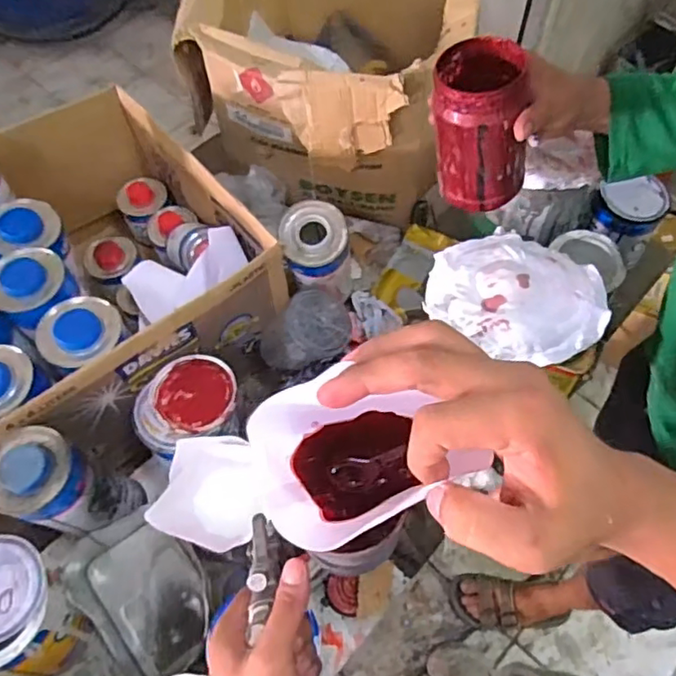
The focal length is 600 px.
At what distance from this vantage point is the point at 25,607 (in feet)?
1.940

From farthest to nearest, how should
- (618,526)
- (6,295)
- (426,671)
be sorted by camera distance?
(426,671) > (6,295) > (618,526)

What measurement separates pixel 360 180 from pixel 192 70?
27.6 centimetres

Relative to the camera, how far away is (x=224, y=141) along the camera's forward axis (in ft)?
3.062

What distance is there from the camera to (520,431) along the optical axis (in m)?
0.246

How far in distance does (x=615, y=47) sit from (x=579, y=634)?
1549 millimetres

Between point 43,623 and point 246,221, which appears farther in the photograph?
point 246,221

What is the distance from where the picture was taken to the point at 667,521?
0.270 metres

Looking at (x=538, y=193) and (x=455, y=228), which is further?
(x=455, y=228)

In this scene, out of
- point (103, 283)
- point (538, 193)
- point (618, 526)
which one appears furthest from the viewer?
point (103, 283)

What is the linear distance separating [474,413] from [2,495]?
51.1cm

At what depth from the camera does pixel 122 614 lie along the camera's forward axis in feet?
2.291

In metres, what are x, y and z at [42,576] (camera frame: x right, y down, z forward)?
(-0.286, 0.234, 0.604)

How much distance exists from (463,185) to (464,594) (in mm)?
1014

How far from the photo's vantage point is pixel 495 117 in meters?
0.555

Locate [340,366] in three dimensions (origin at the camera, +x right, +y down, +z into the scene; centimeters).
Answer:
(0.2, 1.4, 28.6)

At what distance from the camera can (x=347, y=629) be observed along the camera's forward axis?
2.242ft

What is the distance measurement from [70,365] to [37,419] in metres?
0.068

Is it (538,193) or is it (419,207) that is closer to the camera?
(538,193)

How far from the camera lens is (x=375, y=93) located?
0.733 meters

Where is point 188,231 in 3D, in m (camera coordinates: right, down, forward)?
(-0.203, -0.146, 0.853)

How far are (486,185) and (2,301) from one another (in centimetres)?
53.7

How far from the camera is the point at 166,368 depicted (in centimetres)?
70.6
